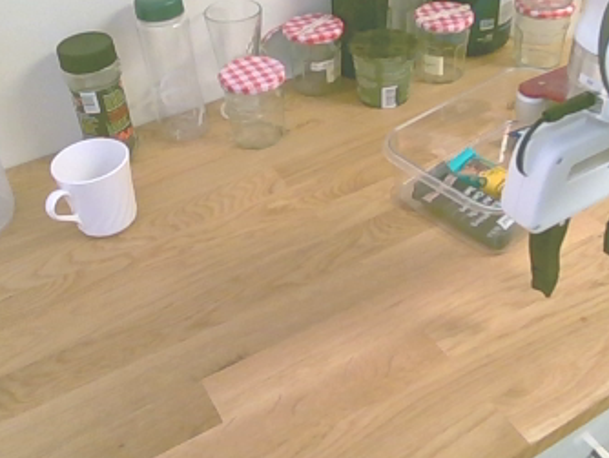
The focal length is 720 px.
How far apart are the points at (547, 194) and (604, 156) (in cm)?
6.1
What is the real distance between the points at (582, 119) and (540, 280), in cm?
16.1
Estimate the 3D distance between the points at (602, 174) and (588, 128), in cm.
5.1
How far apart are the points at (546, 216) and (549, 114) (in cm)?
7.9
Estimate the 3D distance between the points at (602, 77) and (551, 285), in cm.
19.0
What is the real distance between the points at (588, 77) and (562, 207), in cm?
9.6
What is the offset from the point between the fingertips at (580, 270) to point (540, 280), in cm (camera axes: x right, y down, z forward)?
-4.4, 0.4, -2.6
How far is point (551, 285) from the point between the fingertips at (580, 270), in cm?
5.3
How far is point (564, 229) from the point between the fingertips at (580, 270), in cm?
9.5
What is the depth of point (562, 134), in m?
0.499
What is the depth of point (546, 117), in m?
0.488
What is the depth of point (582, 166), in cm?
52.0
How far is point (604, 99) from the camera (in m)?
0.498
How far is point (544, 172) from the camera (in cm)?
49.7
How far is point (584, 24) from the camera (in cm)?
49.9
